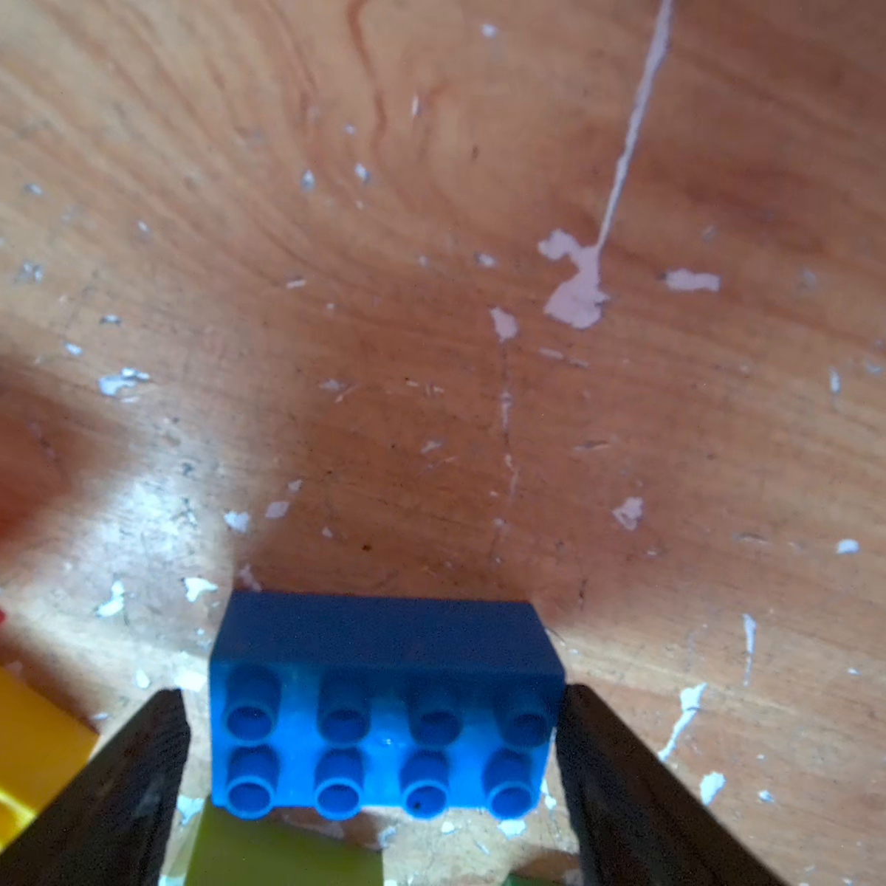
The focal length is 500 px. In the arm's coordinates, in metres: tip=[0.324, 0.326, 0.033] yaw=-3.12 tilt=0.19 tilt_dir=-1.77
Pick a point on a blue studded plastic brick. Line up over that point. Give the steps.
Blue studded plastic brick: pixel (377, 703)
Where the gripper would land: (378, 716)
Error right in the picture ≈ -0.001 m
Error up in the picture ≈ 0.007 m
Picture right, in the arm's axes = (cos(yaw), sin(yaw)) = (cos(-3.12), sin(-3.12)) = (-1.000, -0.022)
Picture up, in the arm's axes = (-sin(yaw), cos(yaw)) = (0.022, -1.000)
Move = error right × picture right + error up × picture up = -0.001 × (-1.000, -0.022) + 0.007 × (0.022, -1.000) = (0.001, -0.007) m
New position = tip + move = (0.324, 0.326) + (0.001, -0.007) = (0.325, 0.319) m
Distance to move = √(0.001² + (-0.007)²) = 0.007 m
Already lined up (within 0.02 m)? 0.007 < 0.02, so yes
